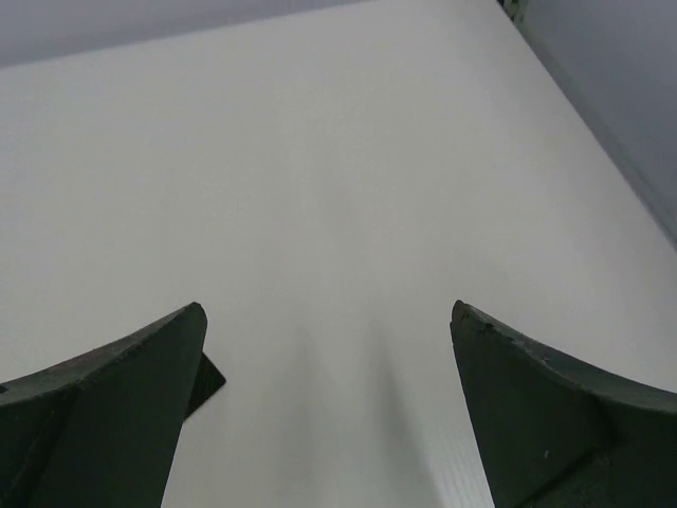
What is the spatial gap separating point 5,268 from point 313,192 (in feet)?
0.779

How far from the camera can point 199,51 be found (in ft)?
1.425

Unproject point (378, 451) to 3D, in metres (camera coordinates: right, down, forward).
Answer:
(0.022, 0.106, 0.225)

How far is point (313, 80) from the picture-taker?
1.291 feet

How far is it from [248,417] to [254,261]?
0.105 m

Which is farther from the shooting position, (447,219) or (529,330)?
(447,219)

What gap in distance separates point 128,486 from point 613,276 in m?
0.290

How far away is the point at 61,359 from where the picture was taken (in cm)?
26.5

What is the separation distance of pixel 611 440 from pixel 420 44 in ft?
1.395

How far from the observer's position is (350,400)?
0.787 ft

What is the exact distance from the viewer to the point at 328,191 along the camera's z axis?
1.057 ft

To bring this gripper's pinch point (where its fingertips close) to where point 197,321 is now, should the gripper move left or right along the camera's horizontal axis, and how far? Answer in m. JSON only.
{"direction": "left", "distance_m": 0.044}

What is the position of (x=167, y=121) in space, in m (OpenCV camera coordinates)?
(-0.157, -0.125, 0.379)

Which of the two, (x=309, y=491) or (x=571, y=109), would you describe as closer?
(x=309, y=491)

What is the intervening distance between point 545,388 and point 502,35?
42.8cm

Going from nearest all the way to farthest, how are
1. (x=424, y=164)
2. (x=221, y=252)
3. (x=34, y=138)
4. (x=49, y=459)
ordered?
(x=49, y=459)
(x=221, y=252)
(x=424, y=164)
(x=34, y=138)

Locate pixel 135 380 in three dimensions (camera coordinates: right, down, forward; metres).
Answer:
(-0.048, 0.029, 0.097)

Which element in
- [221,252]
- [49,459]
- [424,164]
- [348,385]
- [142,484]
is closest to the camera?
[49,459]

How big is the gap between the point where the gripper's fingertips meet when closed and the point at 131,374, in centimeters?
7.0

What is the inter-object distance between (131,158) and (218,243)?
0.427 ft

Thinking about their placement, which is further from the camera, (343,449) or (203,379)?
(203,379)

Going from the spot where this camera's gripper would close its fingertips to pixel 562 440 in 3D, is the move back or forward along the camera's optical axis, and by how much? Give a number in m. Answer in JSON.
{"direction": "back", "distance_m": 0.071}

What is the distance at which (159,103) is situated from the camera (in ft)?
1.292

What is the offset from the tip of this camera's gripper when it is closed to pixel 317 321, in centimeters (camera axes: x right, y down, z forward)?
(-0.9, 2.1, 11.8)

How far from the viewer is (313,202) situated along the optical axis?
31.7 cm

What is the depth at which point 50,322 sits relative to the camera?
0.280 meters

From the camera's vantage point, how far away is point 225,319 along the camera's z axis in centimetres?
27.2
